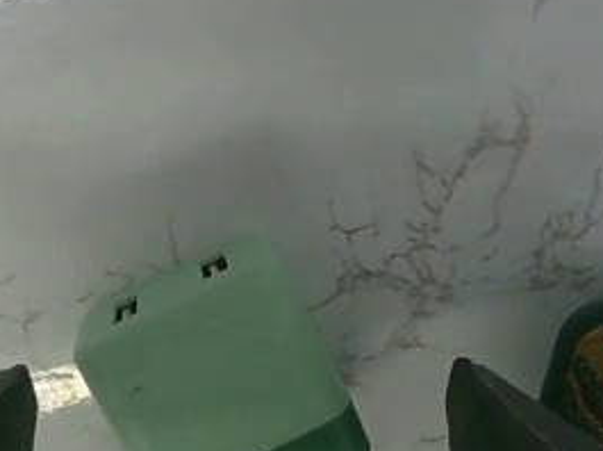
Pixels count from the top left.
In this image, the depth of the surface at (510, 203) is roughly 18 centimetres.
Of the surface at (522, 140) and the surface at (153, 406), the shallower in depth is the surface at (153, 406).
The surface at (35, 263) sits 17 centimetres from the camera.
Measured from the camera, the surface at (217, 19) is 16 centimetres away.
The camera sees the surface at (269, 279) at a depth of 15 centimetres.
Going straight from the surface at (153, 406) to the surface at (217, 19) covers 7 centimetres.
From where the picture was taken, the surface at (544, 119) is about 18 centimetres away.
